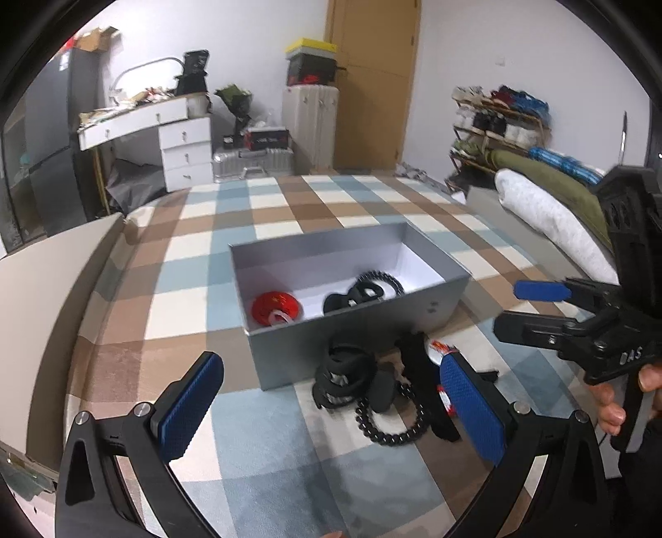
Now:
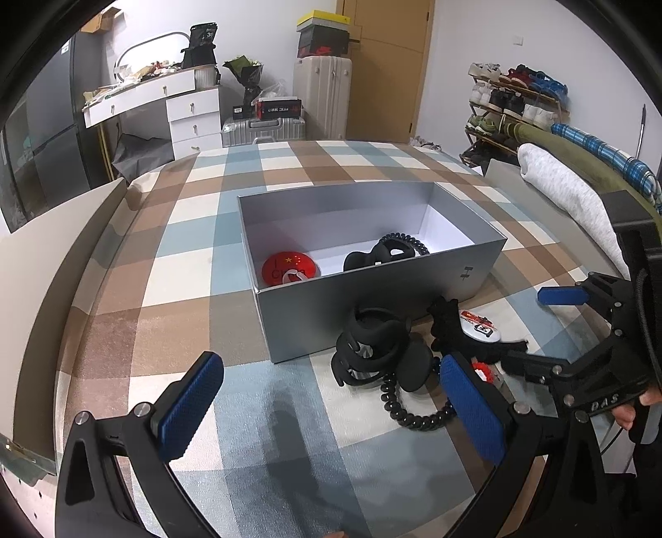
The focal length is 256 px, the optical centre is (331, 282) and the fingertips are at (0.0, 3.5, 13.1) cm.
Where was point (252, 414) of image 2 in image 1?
[245, 433]
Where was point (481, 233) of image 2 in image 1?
[449, 269]
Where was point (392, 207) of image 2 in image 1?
[369, 247]
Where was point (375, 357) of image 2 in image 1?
[348, 385]
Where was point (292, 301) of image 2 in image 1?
[277, 339]
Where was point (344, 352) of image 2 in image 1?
[321, 381]
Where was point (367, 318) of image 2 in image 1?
[339, 353]
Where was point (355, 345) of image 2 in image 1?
[329, 375]
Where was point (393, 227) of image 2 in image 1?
[370, 265]
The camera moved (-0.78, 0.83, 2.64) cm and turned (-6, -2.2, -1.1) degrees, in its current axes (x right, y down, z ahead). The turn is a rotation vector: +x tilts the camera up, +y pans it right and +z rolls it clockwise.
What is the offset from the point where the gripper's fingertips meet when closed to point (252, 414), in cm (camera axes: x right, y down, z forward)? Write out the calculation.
In image 1: (245, 433)
Lens distortion: too large to triangulate
Depth by eye ≈ 12.5 cm
Right of the camera ≈ -4.4 cm
Down from the camera ≈ 7.4 cm
Offset = (right, down, depth) - fingertips = (-4.4, 7.4, 12.5) - (0.0, 3.5, 13.1) = (-4.4, 3.9, -0.6) cm
Would closing now pinch that exact spot? no
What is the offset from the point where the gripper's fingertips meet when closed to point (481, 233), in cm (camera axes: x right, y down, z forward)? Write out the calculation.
In image 1: (449, 269)
Lens distortion: too large to triangulate
Depth by eye ≈ 18.2 cm
Right of the camera ≈ 12.4 cm
Down from the camera ≈ -4.1 cm
Offset = (right, down, depth) - fingertips = (12.4, -4.1, 18.2) - (0.0, 3.5, 13.1) = (12.4, -7.6, 5.1) cm
Would closing now pinch that exact spot? no
